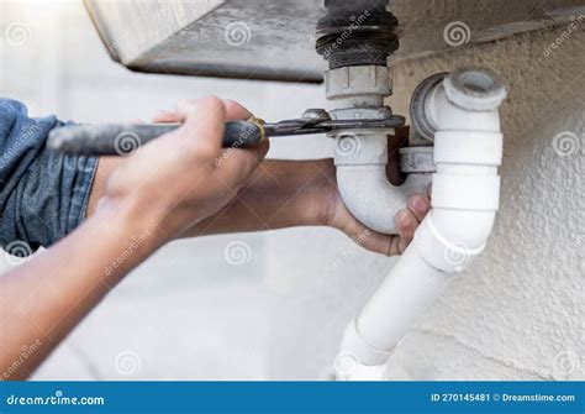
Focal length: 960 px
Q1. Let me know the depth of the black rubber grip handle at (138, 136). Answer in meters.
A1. 0.606 m from the camera.

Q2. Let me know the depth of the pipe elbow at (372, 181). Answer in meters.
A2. 0.751 m from the camera.

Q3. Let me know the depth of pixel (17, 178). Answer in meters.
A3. 0.776 m from the camera.

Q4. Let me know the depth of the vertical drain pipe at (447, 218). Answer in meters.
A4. 0.674 m from the camera.

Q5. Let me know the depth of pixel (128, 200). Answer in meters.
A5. 0.610 m from the camera.

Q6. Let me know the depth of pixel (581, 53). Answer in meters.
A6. 0.733 m from the camera.

